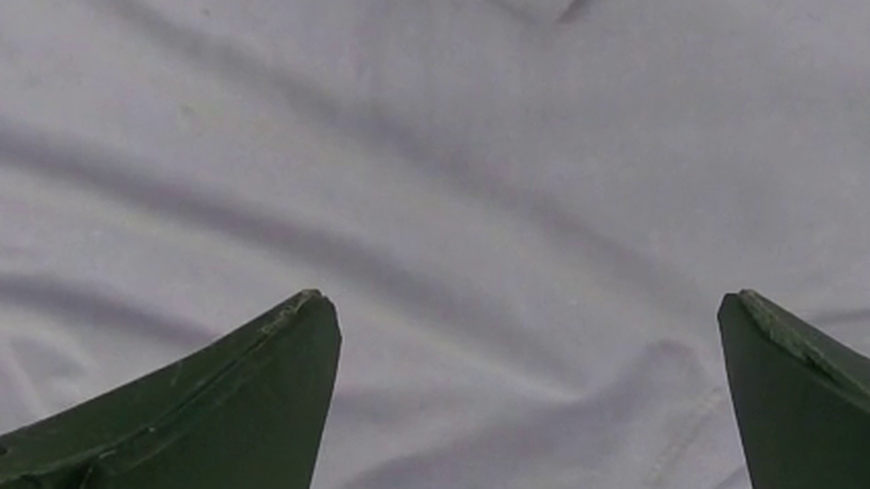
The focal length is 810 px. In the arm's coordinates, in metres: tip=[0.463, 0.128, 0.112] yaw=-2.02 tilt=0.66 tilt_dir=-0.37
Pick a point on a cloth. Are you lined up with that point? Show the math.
Cloth: at (595, 29)
Spot straight below the gripper: (550, 201)
Error right in the picture ≈ 0.013 m
Error up in the picture ≈ 0.051 m
Picture right, in the arm's axes = (cos(yaw), sin(yaw)) = (cos(-2.02), sin(-2.02)) = (-0.434, -0.901)
Picture up, in the arm's axes = (-sin(yaw), cos(yaw)) = (0.901, -0.434)
Move = error right * picture right + error up * picture up = 0.013 * (-0.434, -0.901) + 0.051 * (0.901, -0.434) = (0.040, -0.034) m
Goal = tip + move = (0.463, 0.128) + (0.040, -0.034) = (0.503, 0.094) m
Distance to move = sqrt(0.040^2 + (-0.034)^2) = 0.052 m
Lined up (within 0.02 m)? 0.052 >= 0.02, so no
